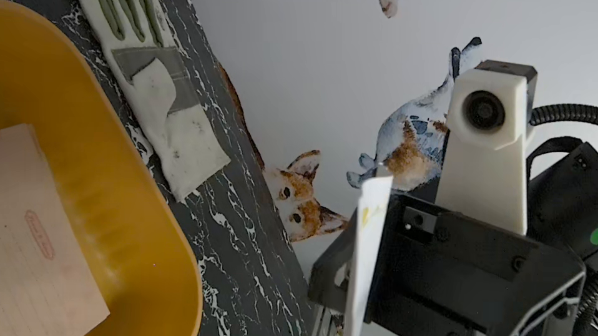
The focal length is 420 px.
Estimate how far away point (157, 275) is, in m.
0.318
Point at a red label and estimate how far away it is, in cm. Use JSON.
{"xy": [32, 218], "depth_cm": 25.9}
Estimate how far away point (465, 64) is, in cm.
66.9
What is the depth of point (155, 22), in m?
0.505
